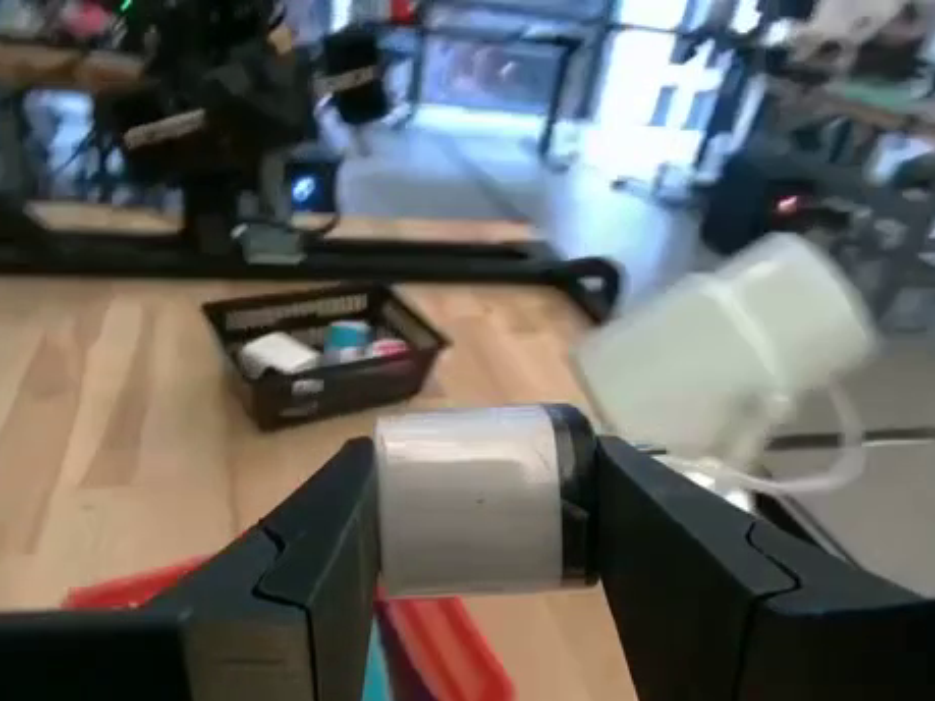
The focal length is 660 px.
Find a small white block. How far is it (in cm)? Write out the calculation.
Pixel: (471, 500)
Opposite edges: (482, 407), (493, 594)
Size in the image = √((493 - 482)² + (594 - 407)²) = 187 px
Physical size ≈ 3.0 cm
Depth = focal length × physical size / size in the image = 660 × 3.0 / 187 = 10.6 cm
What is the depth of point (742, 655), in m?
0.061
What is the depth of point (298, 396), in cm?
45.2
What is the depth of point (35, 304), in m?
0.551
